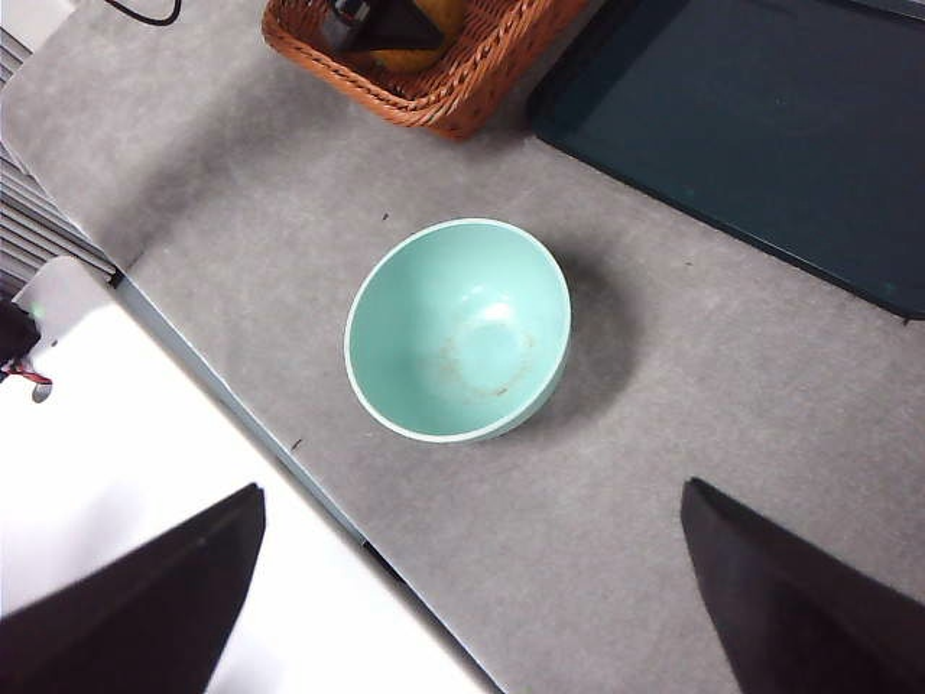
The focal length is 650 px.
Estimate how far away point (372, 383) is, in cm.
33.8
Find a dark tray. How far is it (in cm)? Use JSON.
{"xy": [752, 130], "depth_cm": 36.5}
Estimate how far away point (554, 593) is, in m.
0.317
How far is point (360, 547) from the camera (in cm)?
36.1
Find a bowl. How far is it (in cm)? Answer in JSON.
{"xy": [458, 330], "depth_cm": 38.2}
